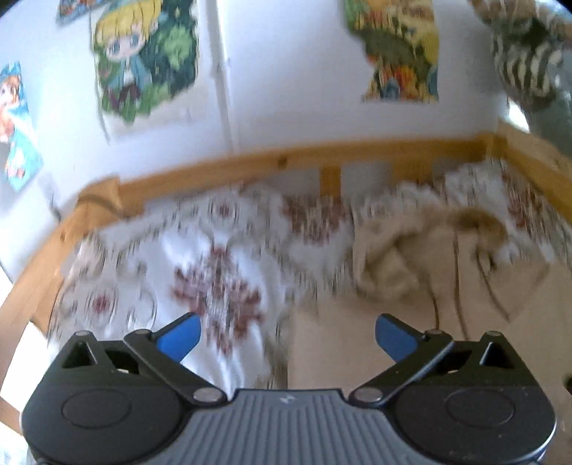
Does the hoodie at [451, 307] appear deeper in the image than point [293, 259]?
No.
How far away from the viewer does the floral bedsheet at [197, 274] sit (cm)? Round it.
Maybe 41 cm.
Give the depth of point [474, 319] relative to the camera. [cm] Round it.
Point [474, 319] sits about 36 cm away.
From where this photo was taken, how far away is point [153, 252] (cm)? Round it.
40 cm, roughly.
